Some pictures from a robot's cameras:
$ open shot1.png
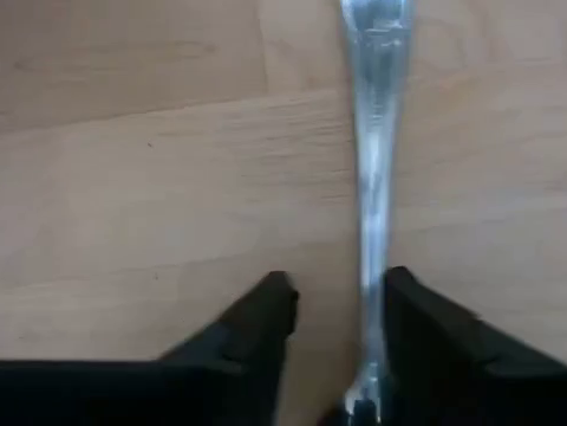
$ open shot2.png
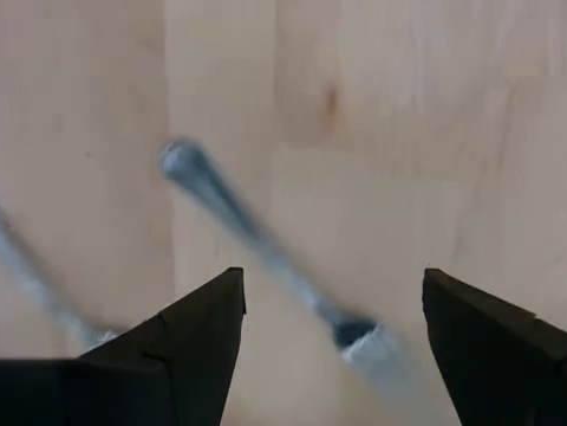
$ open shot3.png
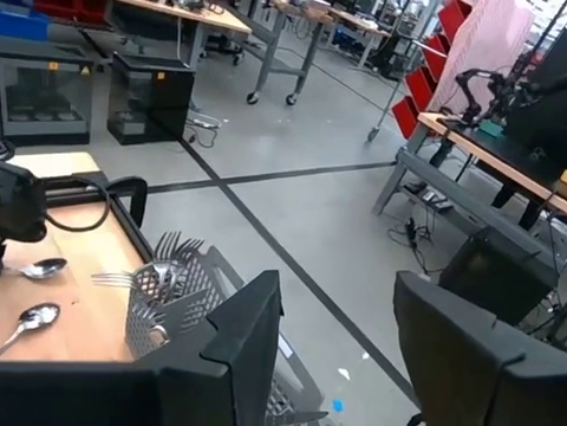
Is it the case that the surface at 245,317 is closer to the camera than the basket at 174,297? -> yes
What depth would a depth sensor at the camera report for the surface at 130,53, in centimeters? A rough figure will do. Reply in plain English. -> The estimated depth of the surface at 130,53 from the camera is 242 cm.
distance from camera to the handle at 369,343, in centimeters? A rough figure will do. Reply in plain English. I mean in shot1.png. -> The distance between the lens and the handle at 369,343 is 9 cm.
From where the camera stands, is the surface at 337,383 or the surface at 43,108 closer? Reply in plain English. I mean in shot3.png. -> Of the surface at 43,108 and the surface at 337,383, the one nearer the lens is the surface at 337,383.
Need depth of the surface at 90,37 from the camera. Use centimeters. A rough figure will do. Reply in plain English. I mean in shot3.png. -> The depth of the surface at 90,37 is 356 cm.
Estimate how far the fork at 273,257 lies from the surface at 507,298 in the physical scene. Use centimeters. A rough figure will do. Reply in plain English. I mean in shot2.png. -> In the real scene, the surface at 507,298 and the fork at 273,257 are separated by 12 cm, point to point.
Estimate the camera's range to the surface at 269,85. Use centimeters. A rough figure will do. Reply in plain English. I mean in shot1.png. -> The z-distance from the camera to the surface at 269,85 is 10 cm.
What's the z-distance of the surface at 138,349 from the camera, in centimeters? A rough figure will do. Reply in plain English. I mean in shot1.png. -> The camera sees the surface at 138,349 at a depth of 10 cm.
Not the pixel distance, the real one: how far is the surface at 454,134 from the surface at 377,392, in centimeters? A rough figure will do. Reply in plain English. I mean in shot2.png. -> The surface at 454,134 and the surface at 377,392 are 14 cm apart.
